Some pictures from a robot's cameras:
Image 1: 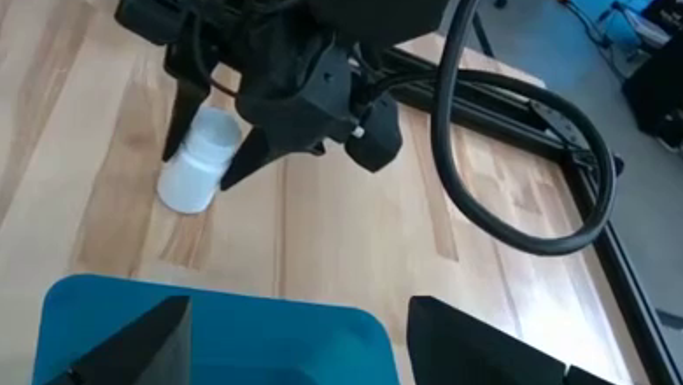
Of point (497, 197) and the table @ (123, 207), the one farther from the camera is point (497, 197).
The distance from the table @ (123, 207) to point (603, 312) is 17.4 inches.
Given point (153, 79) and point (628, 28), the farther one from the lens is point (628, 28).
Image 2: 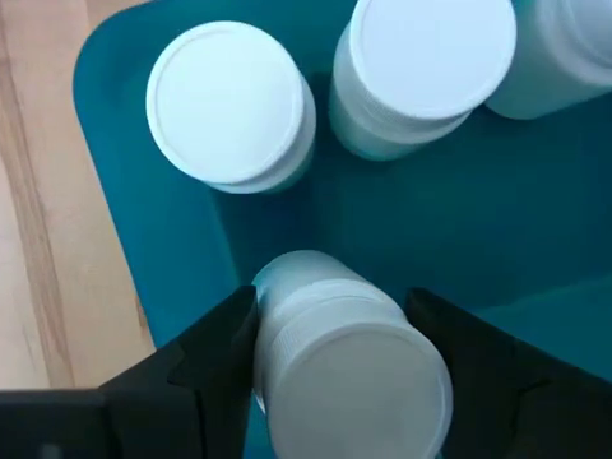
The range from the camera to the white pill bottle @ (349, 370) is 3.1 inches.
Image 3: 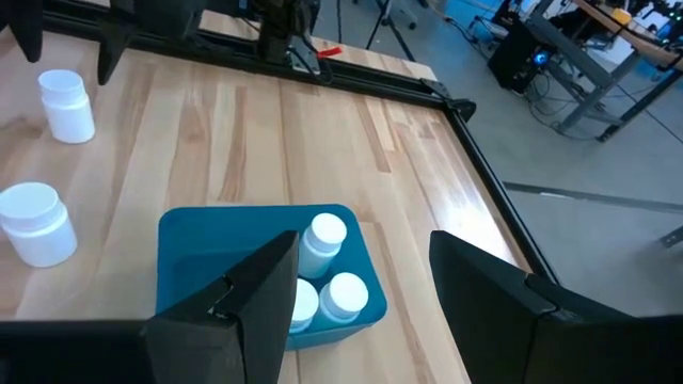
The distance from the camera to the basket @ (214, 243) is 13.7 inches.
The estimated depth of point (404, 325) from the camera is 14.8 inches.
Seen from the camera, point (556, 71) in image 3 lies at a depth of 128.3 inches.
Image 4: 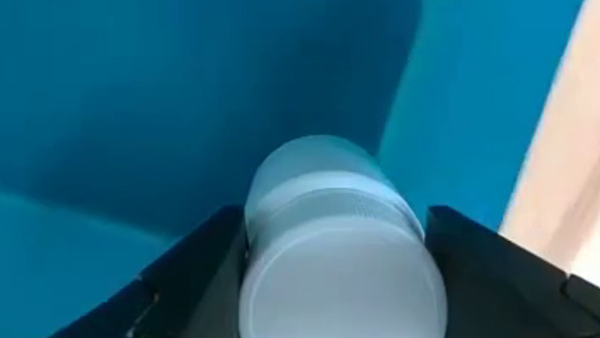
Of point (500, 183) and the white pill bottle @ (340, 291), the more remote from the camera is point (500, 183).
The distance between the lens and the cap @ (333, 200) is 3.7 inches.
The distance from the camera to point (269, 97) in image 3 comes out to 21.9 inches.
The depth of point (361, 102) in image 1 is 11.7 inches.
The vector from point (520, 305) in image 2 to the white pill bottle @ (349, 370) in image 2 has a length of 4.8 inches.
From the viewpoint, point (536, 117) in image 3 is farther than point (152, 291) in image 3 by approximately 112.0 inches.
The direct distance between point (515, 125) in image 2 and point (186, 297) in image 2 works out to 5.9 inches.
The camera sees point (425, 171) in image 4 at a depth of 6.6 inches.
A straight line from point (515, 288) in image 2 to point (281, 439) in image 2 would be 5.2 inches long.
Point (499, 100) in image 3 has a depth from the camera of 123.5 inches.
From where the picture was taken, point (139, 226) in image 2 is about 6.6 inches away.
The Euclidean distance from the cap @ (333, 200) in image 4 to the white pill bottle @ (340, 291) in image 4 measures 0.6 inches.
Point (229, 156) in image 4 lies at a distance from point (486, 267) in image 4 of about 4.2 inches.
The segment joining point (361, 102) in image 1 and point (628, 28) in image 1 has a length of 184.4 inches.
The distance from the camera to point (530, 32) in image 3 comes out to 124.4 inches.
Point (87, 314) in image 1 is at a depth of 10.6 inches.
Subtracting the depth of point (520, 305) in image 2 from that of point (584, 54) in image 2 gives -3.0 inches.
